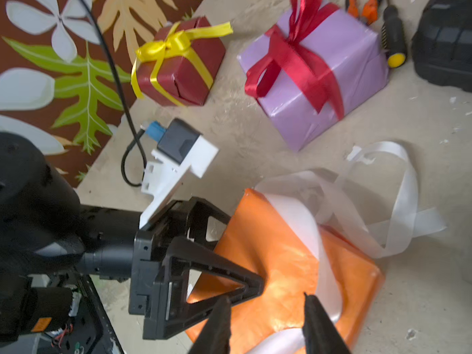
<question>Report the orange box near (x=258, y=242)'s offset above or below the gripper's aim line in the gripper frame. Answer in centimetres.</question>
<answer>down by 4.8 centimetres</answer>
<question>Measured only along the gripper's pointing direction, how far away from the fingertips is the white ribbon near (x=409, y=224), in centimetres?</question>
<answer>approx. 12.1 centimetres</answer>
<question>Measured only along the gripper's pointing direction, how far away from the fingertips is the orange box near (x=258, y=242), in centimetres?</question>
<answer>approx. 9.4 centimetres</answer>
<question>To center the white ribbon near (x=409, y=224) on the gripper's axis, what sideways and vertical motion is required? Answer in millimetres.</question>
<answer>right by 141 millimetres, then down by 49 millimetres</answer>
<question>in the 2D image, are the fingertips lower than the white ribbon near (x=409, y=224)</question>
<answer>yes</answer>
